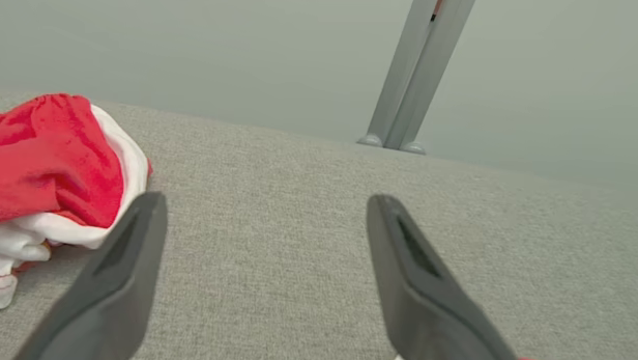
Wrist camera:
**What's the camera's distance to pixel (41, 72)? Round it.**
Depth: 64 cm.

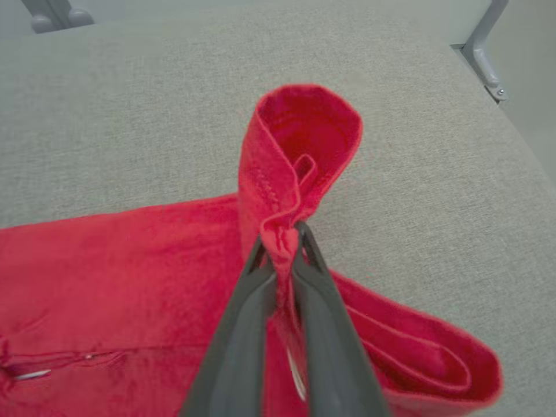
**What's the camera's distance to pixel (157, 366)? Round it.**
Depth: 15 cm.

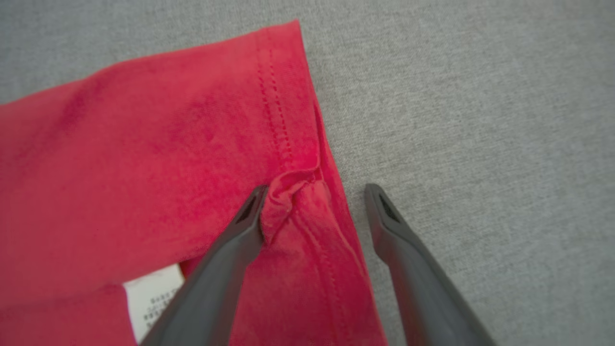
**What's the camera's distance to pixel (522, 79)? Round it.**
Depth: 11 cm.

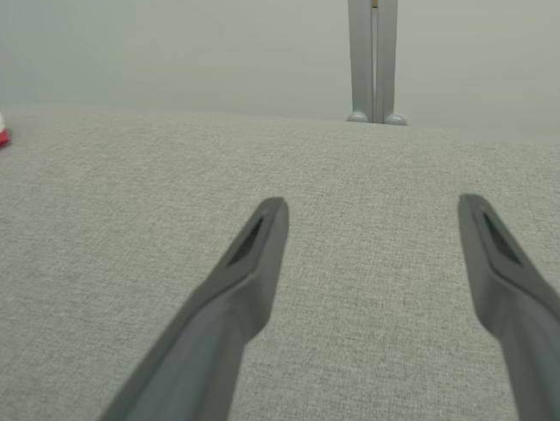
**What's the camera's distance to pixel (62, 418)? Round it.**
Depth: 23 cm.

